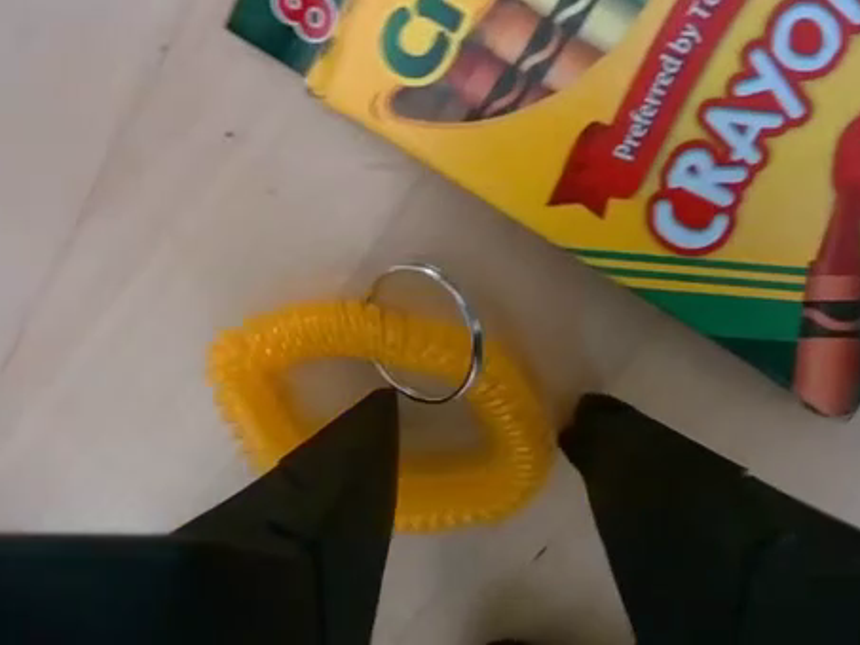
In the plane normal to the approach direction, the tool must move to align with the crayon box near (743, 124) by 1 in right and 2 in up.
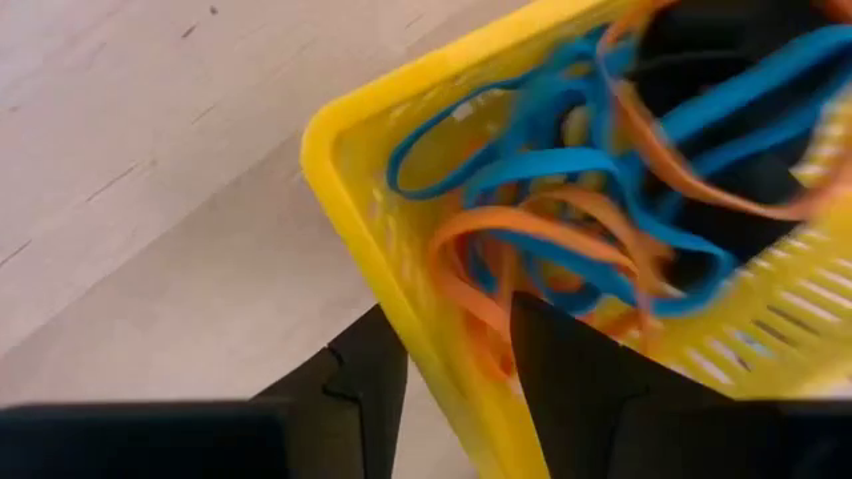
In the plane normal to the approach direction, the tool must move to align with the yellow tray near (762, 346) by 3 in right and 1 in down.
